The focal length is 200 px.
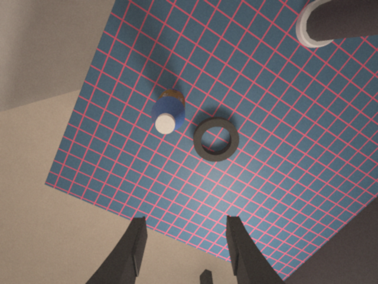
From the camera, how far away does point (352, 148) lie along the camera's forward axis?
54.7 centimetres

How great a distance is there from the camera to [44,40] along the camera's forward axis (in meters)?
0.767

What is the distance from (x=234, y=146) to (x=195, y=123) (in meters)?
0.113

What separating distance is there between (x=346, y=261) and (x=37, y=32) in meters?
1.237

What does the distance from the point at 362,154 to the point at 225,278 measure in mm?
2058

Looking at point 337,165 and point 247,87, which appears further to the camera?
point 337,165

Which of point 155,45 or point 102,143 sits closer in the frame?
point 155,45

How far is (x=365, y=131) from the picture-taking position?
530mm

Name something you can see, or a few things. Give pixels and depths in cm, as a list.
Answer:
- bottle (168, 108): 33.5 cm

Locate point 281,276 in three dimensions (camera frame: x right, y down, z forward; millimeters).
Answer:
(331, 478, 730)

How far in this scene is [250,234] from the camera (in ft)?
2.144

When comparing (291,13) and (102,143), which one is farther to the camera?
(102,143)

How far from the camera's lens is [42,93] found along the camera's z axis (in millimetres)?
936

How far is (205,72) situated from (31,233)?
7.231ft

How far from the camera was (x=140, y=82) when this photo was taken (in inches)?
18.65

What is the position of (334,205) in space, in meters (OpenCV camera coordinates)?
(0.440, 0.192, 0.617)

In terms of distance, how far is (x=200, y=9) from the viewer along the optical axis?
42.2cm

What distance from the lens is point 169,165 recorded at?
0.556 meters
